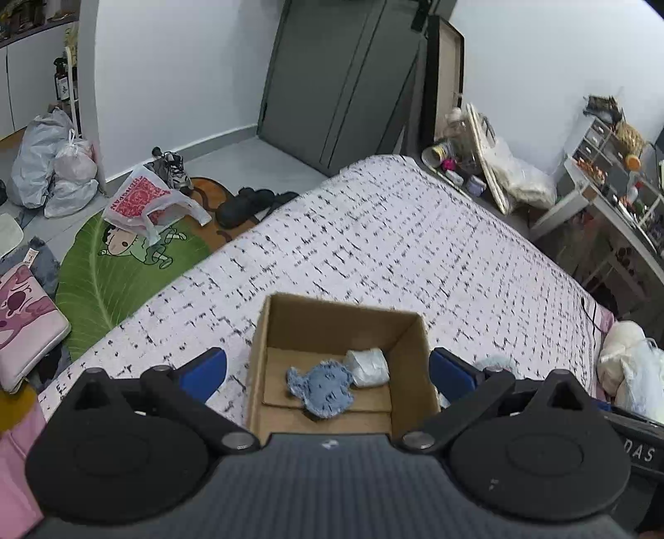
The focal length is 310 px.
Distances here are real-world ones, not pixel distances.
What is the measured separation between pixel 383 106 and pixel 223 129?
2.534ft

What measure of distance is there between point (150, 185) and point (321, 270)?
0.841 meters

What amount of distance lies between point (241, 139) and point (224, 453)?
1.663 metres

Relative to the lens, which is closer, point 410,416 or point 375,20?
point 410,416

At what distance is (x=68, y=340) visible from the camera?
1.973ft

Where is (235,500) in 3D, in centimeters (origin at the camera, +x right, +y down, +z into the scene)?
(-1.6, 3.9, 4.2)

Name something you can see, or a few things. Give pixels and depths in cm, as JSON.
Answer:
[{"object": "cardboard box", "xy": [338, 332], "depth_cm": 31.0}, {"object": "blue frayed cloth", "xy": [322, 388], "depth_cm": 28.7}, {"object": "bed", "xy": [415, 232], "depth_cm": 53.4}, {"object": "red-and-white plastic bag", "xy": [141, 203], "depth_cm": 87.5}, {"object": "green leaf-shaped rug", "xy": [125, 265], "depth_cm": 82.1}]

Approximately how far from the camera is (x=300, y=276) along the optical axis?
408 mm

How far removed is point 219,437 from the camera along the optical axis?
6.0 cm

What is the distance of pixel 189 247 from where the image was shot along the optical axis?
0.930 meters

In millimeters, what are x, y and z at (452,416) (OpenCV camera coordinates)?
(31, 35, 68)

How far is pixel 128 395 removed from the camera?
0.076 m

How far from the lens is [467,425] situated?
0.211ft

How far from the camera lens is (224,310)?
1.118ft

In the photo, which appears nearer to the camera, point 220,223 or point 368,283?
point 368,283

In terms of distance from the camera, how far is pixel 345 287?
41.8 cm

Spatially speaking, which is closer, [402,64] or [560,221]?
[560,221]
